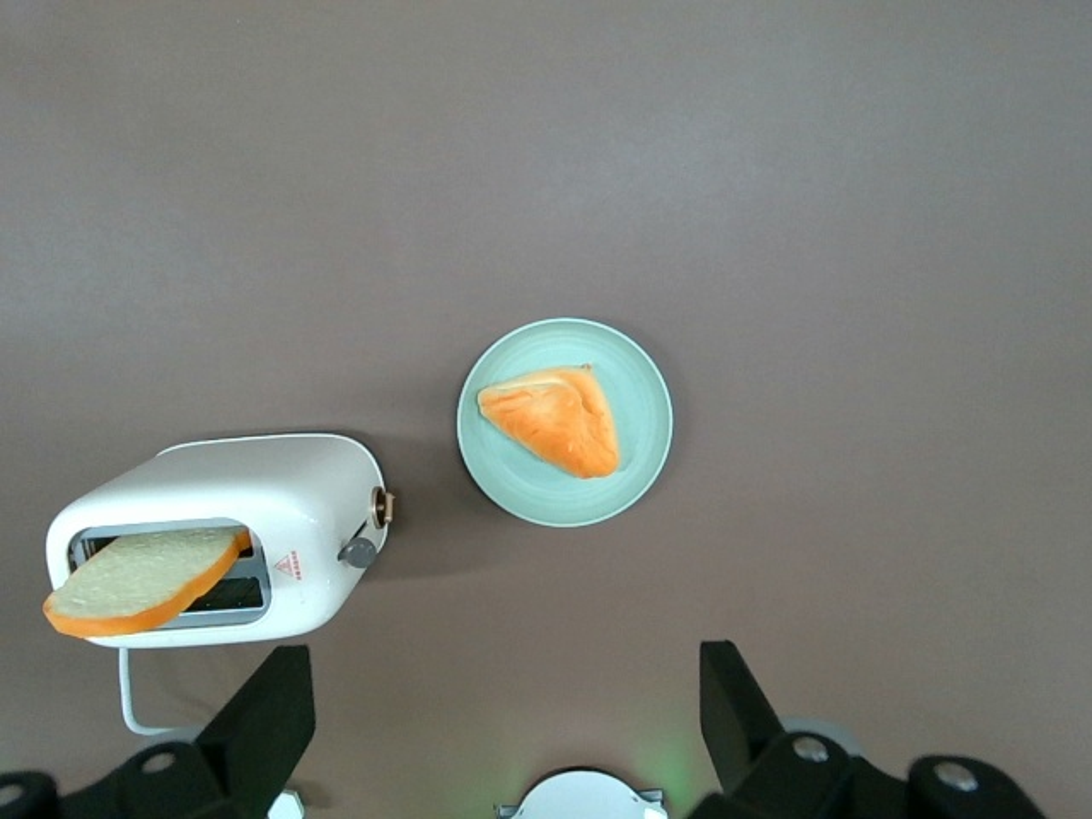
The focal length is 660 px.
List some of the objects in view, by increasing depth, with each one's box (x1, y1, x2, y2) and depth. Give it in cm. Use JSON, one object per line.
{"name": "bread slice", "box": [43, 527, 251, 638], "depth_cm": 45.0}
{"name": "white toaster", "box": [46, 433, 394, 648], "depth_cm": 49.8}
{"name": "bread slice", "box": [478, 365, 619, 478], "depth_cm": 58.5}
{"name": "light green plate", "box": [457, 317, 672, 527], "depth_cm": 63.3}

